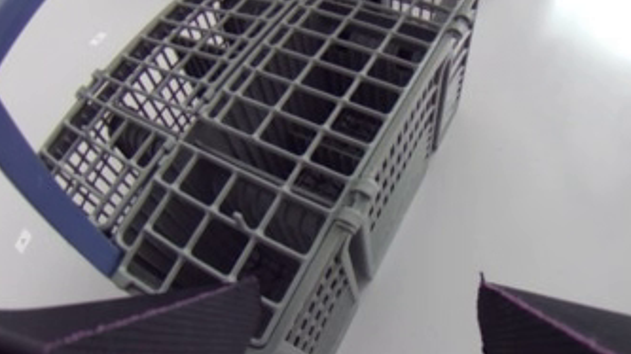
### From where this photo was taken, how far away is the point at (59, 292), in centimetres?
Approximately 27.1 cm.

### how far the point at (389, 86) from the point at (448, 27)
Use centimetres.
Approximately 4.4 cm.

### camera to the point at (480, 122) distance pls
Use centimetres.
I'd estimate 29.0 cm.

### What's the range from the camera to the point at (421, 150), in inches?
The point at (421, 150) sits about 9.0 in away.

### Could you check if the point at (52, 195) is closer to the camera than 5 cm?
Nope.

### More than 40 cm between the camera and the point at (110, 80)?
Nope.

